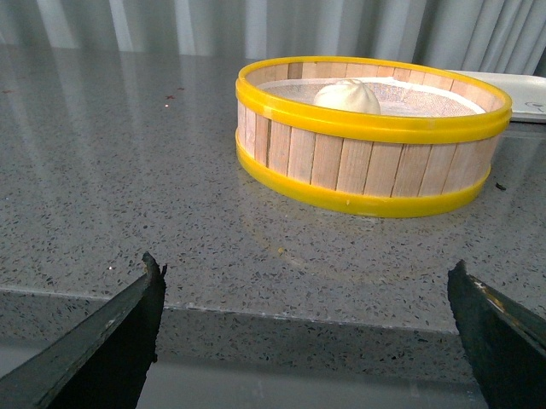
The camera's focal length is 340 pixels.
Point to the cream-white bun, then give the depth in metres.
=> 347,95, 0.27 metres
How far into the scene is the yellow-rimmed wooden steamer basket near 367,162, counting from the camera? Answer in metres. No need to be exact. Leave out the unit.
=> 0.21
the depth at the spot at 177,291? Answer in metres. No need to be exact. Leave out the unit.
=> 0.17
